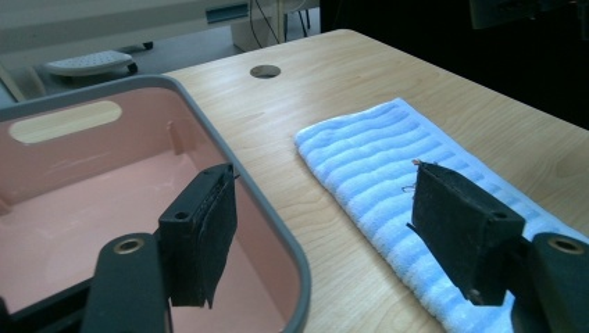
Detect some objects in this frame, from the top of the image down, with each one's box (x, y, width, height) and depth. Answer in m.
- white footrest: [44, 50, 92, 26]; 1.594 m
- pink plastic bin: [0, 75, 311, 258]; 0.292 m
- blue striped towel: [294, 99, 294, 234]; 0.305 m

